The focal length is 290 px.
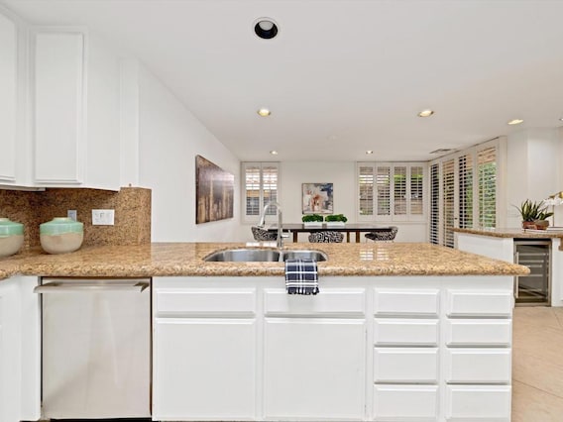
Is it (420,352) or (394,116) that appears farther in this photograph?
(394,116)

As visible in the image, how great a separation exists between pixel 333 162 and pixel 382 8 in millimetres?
6032

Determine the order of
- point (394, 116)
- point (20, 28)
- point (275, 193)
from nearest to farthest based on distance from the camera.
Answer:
point (20, 28) → point (394, 116) → point (275, 193)

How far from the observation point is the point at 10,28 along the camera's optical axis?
166 centimetres

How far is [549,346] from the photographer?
7.88ft

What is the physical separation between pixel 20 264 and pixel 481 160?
6.48m

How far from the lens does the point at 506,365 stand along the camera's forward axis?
1406 millimetres

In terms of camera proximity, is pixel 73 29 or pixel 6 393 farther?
pixel 73 29

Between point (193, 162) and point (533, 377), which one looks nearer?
point (533, 377)

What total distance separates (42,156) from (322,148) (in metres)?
4.73

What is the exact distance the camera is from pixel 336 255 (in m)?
1.79

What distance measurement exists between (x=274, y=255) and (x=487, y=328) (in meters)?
1.29

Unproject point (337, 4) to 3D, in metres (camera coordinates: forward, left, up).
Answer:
(1.66, -0.33, 1.20)

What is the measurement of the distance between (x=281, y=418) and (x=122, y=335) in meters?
0.90

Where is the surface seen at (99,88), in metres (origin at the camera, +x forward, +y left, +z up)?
(1.91, 1.19, 0.80)

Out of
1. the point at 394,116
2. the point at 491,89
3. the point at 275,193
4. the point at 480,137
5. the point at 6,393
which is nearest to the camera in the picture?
the point at 6,393

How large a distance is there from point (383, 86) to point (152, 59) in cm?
208

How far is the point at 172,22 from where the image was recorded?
1.83 meters

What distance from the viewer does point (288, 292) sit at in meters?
1.39

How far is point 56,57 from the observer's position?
5.85ft

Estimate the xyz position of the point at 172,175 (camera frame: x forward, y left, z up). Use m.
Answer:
(2.91, 1.09, 0.35)

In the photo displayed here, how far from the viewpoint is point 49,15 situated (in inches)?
68.1

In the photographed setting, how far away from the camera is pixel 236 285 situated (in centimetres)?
145
